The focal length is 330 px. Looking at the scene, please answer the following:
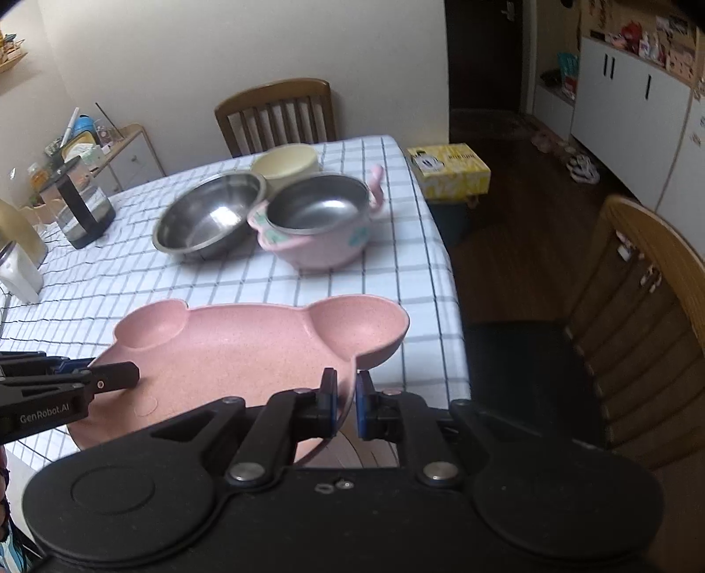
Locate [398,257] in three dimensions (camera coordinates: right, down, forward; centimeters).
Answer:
(6.4, -5.3, 39.0)

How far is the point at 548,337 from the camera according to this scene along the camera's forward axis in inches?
24.67

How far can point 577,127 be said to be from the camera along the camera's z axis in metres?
1.64

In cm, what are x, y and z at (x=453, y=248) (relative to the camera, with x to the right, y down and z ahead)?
(48.3, -23.6, 140.1)

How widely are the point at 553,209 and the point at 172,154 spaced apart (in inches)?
77.33

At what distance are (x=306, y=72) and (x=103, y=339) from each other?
1.11 m

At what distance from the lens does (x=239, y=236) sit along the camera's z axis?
0.43 metres

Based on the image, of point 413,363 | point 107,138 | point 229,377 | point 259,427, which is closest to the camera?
point 259,427

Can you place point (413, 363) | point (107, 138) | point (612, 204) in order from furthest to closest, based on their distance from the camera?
point (107, 138) → point (612, 204) → point (413, 363)

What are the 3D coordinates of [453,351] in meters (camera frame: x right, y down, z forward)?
(0.104, 0.049, 0.303)

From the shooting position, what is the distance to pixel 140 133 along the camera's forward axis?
1081 mm

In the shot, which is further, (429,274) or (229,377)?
(429,274)

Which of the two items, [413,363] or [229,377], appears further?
[413,363]

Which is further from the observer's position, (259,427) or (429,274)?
(429,274)

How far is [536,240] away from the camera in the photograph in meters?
1.38

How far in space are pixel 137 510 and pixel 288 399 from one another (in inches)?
2.37

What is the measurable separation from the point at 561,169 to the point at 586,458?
2412 mm

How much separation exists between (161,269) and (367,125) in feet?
3.44

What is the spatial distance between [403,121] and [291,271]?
106.6cm

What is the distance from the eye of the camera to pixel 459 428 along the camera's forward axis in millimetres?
81

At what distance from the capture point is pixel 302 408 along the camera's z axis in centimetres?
9.8

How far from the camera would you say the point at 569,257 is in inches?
50.87

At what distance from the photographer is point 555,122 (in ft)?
6.23
